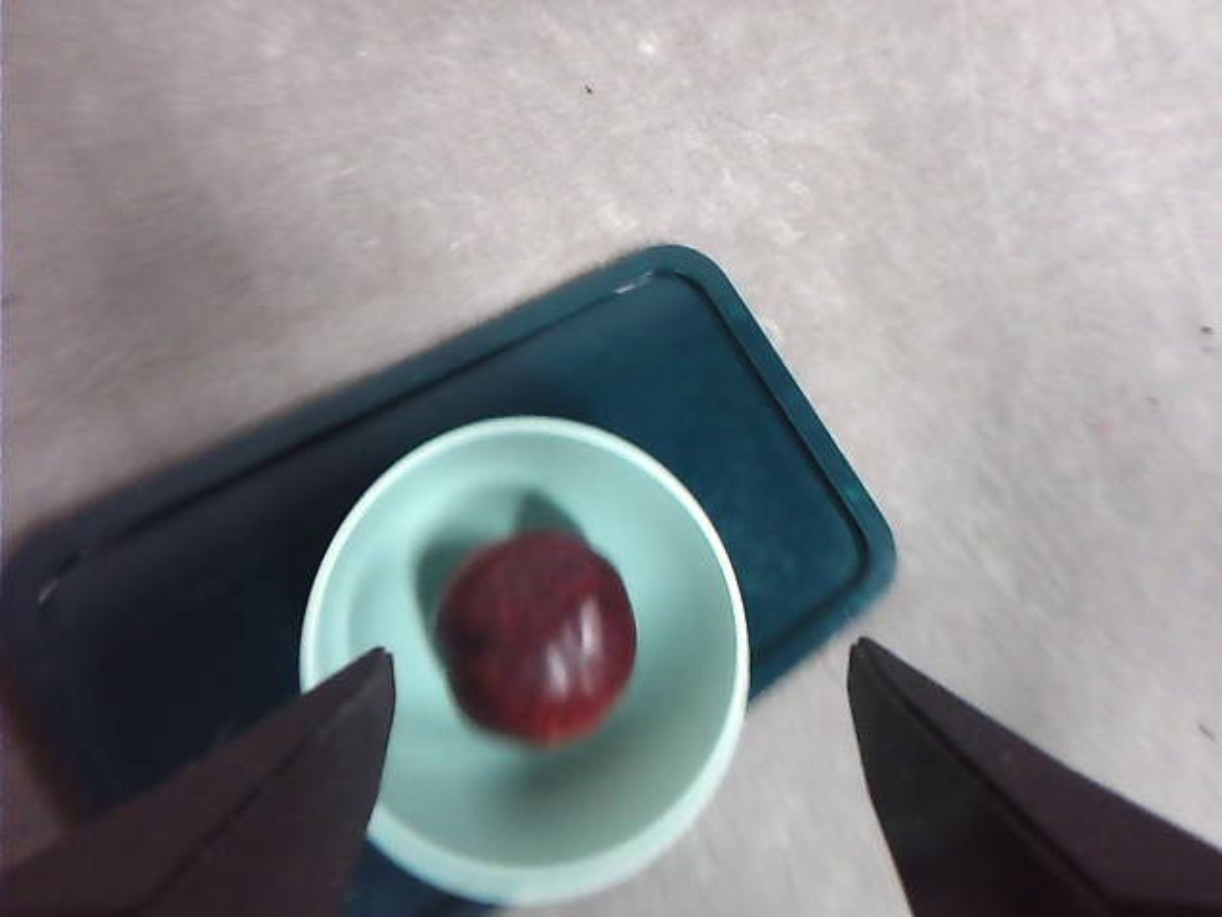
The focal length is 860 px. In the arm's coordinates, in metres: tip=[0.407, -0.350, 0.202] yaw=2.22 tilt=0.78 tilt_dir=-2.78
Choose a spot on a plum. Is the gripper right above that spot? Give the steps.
Plum: at (537, 637)
Going straight down, the gripper lands at: (501, 738)
Error right in the image ≈ 0.006 m
Error up in the image ≈ 0.026 m
Image right, in the arm's axes = (cos(yaw), sin(yaw)) = (cos(2.22), sin(2.22)) = (-0.605, 0.797)
Image up, in the arm's axes = (-sin(yaw), cos(yaw)) = (-0.797, -0.605)
Move = error right × image right + error up × image up = 0.006 × (-0.605, 0.797) + 0.026 × (-0.797, -0.605) = (-0.024, -0.011) m
Goal = tip + move = (0.407, -0.350) + (-0.024, -0.011) = (0.383, -0.361) m
Length of the move = √((-0.024)² + (-0.011)²) = 0.026 m
Lined up (within 0.02 m)? 0.026 ≥ 0.02, so no
